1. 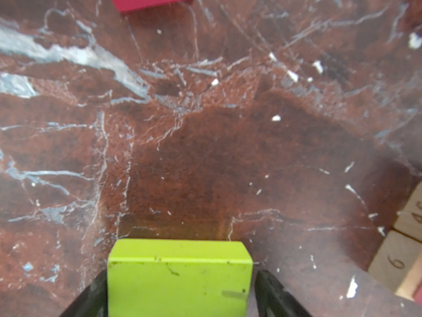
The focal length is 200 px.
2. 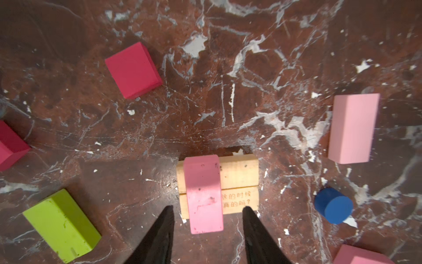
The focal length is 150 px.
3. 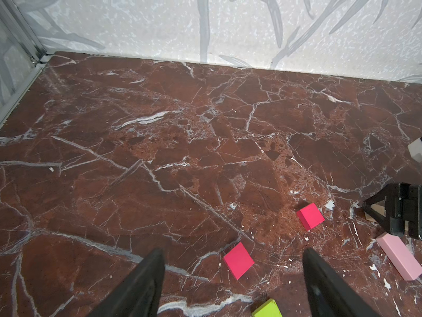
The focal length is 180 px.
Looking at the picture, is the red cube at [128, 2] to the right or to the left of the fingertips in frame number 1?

left

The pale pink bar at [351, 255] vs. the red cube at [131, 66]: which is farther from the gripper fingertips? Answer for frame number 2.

the pale pink bar

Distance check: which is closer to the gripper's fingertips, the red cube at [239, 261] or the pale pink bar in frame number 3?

the red cube

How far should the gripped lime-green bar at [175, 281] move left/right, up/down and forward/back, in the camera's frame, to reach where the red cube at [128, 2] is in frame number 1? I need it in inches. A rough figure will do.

left: 1 inch, up: 4 inches and back: 0 inches

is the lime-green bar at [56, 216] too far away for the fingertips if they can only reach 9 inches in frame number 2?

no

